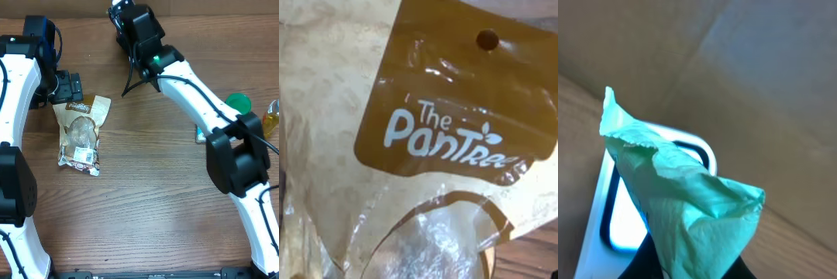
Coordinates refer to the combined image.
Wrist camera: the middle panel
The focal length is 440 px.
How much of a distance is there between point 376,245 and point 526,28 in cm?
9.6

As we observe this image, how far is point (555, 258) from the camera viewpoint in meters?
0.24

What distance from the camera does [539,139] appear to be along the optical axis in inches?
6.48

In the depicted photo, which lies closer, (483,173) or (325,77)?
(325,77)

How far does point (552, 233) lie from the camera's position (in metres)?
0.23

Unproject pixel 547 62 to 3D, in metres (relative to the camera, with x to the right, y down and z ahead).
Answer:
(0.044, -0.027, 0.165)

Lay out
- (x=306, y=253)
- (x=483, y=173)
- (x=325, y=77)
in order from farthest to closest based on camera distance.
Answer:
(x=306, y=253) > (x=483, y=173) > (x=325, y=77)

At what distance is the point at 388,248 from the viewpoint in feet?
0.56

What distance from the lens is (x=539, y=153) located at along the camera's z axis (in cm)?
16.7

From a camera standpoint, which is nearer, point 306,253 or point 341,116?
point 341,116

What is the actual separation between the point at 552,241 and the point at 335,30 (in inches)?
6.17

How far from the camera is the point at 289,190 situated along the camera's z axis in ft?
0.66

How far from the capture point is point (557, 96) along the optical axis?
166 millimetres

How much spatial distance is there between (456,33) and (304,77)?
5.5 cm

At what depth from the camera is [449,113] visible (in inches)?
5.98

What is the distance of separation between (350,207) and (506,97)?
6.6 cm

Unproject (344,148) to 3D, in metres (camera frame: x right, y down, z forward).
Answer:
(-0.026, 0.003, 0.149)

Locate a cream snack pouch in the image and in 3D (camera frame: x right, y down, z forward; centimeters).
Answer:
[329,93], at (-3.1, -1.6, 14.7)
